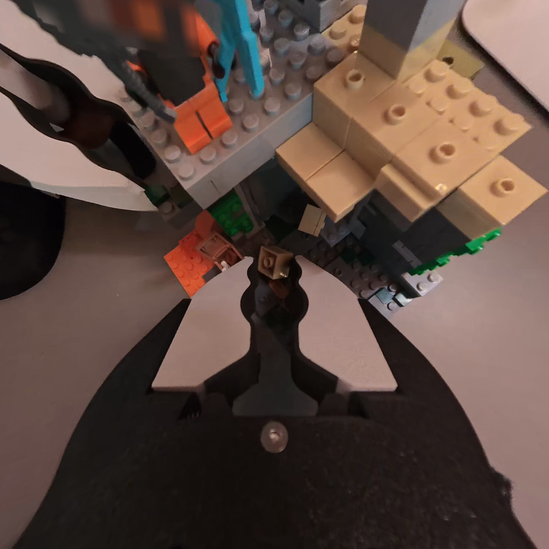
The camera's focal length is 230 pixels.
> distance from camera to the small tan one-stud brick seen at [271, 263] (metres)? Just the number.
0.13
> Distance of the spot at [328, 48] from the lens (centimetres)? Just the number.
7
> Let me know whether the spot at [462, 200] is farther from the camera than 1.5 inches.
yes
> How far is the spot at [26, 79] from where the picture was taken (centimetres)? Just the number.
11
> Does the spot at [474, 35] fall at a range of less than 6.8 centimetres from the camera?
no
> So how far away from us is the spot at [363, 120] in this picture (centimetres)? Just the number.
6
